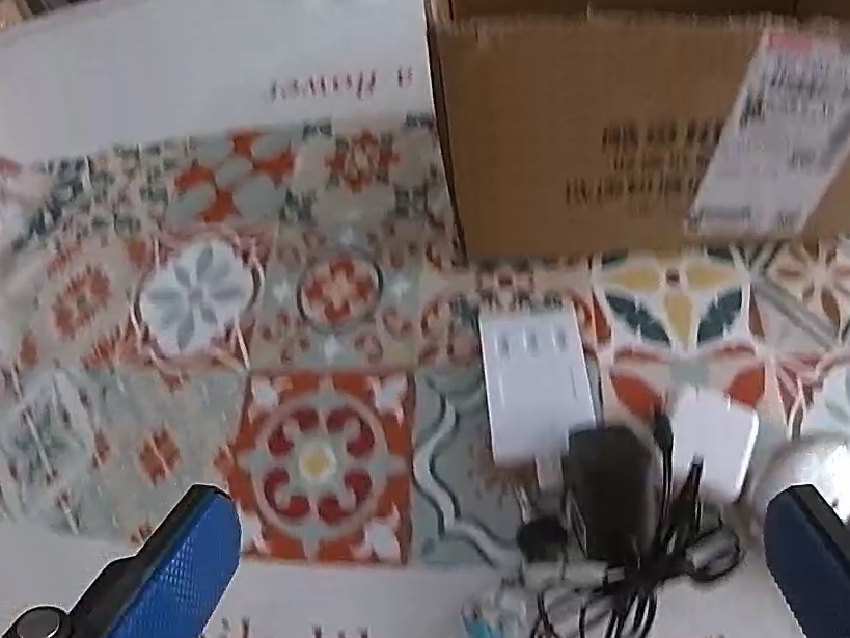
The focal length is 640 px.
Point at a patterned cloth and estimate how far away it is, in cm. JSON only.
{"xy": [251, 310], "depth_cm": 35.1}
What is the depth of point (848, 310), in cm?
33.3
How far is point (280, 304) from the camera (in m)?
0.352
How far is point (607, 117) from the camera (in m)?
0.264
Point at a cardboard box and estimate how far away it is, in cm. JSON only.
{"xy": [598, 28], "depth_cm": 22.4}
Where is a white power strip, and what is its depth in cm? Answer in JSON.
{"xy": [540, 399], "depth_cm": 29.8}
